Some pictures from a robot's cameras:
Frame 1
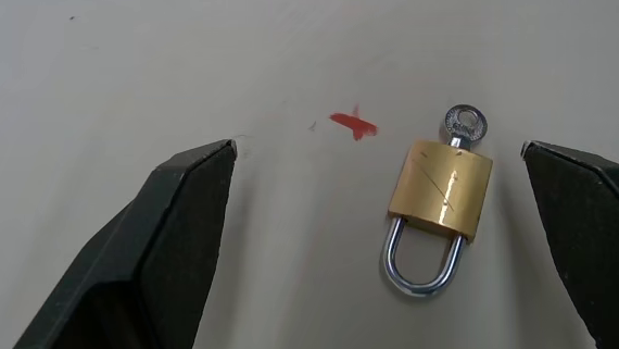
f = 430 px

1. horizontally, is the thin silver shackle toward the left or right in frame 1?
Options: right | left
right
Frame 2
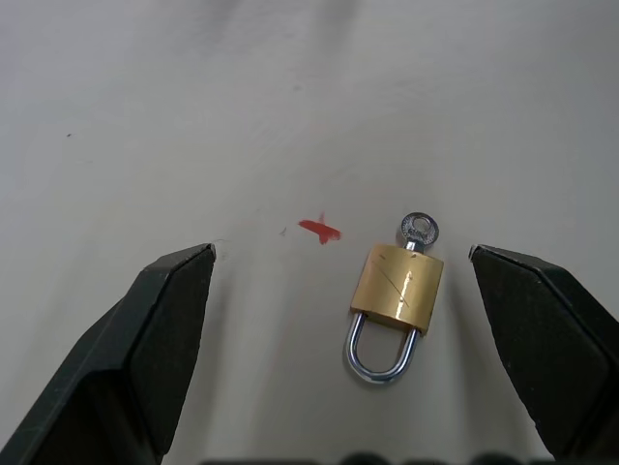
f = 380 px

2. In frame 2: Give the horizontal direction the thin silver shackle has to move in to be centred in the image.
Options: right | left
left
